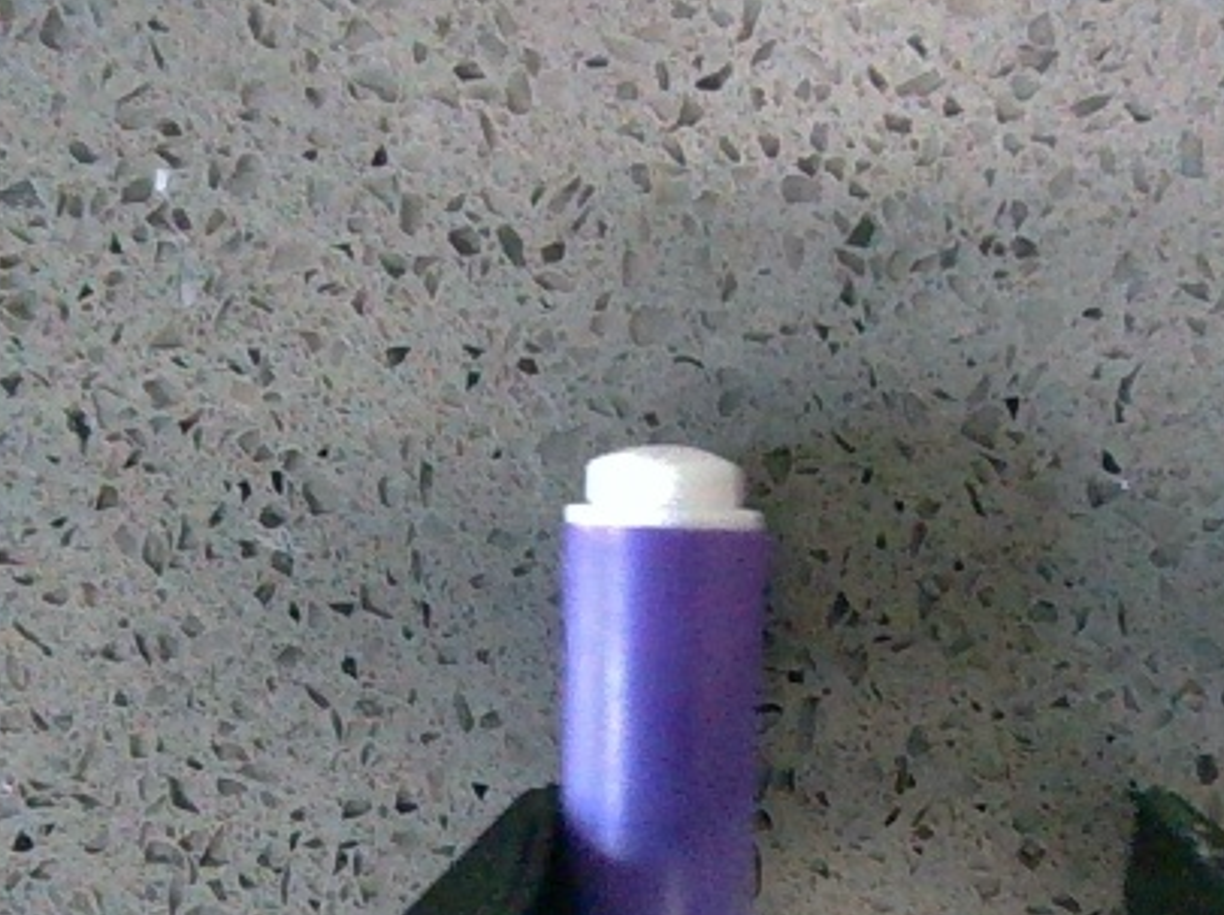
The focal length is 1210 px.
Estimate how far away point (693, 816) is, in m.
0.090
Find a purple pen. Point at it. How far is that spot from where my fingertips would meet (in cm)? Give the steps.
Where the fingertips would meet: at (830, 839), depth ~ 10.2 cm
Purple pen: at (669, 551), depth ~ 8.8 cm
Ahead = object depth - fingertip depth = 8.8 - 10.2 = -1.4 cm
Right of the fingertips ~ -1.3 cm
Down from the fingertips ~ -2.4 cm
Straight-line distance = sqrt(ahead**2 + right**2 + down**2) = sqrt((-1.4)**2 + (-1.3)**2 + (-2.4)**2) = 3.1 cm
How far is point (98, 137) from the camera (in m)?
0.100
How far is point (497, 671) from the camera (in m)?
0.101
